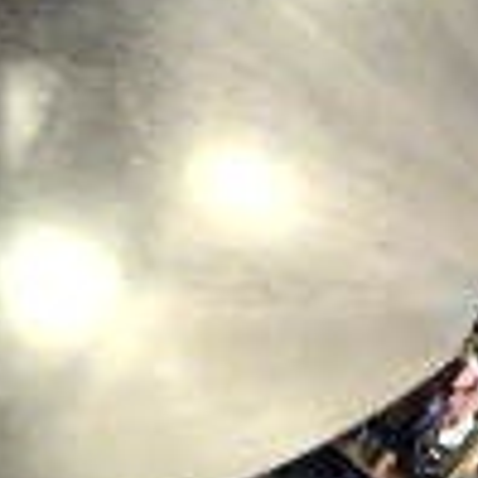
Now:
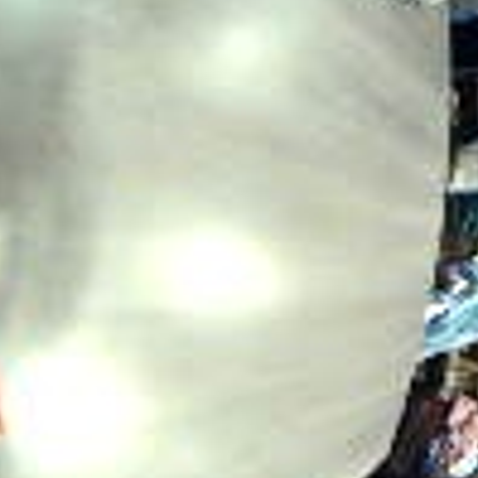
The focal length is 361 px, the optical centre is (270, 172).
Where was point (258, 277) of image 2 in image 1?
[466, 8]
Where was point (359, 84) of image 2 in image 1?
out of view
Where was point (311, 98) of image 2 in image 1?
out of view
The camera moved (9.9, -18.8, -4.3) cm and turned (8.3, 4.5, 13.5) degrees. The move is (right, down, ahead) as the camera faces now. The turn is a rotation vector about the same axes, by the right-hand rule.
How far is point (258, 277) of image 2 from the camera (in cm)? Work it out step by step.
Match in image 1: (466, 8)
Lens distortion: too large to triangulate
Depth by eye ≈ 28.1 cm
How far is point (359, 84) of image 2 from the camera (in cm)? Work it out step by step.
Match in image 1: out of view, so can't triangulate
Depth by eye ≈ 37.1 cm
